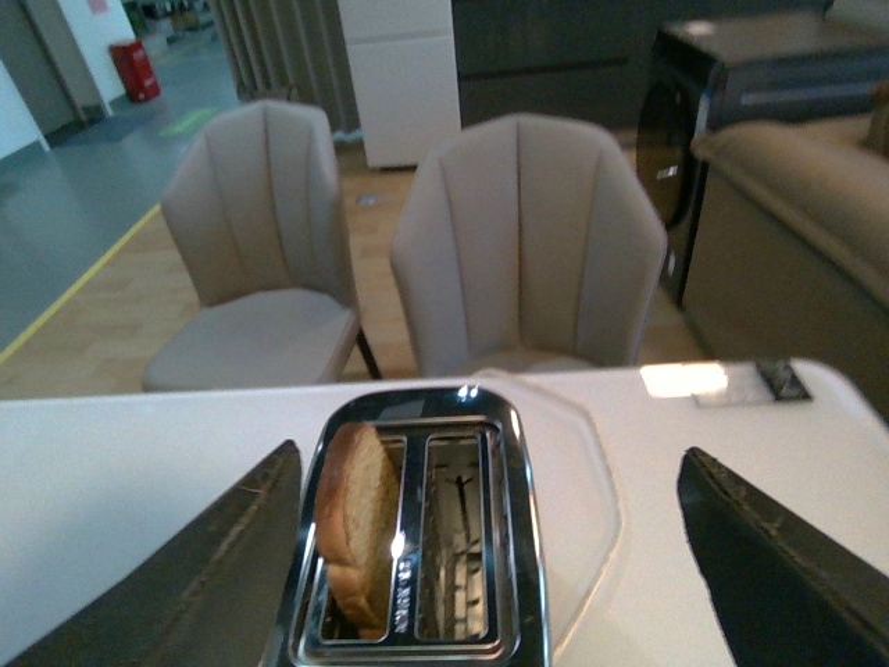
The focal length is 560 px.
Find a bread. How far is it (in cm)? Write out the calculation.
Position in the image: (356, 499)
Edges: (346, 617), (363, 424)
Size in the image = √((363 − 346)² + (617 − 424)²) = 194 px
Real size ≈ 11.4 cm
Depth = focal length × real size ÷ size in the image = 560 × 11.4 ÷ 194 = 32.9 cm
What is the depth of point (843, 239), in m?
1.111
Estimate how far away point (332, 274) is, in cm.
140.4
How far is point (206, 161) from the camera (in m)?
1.338
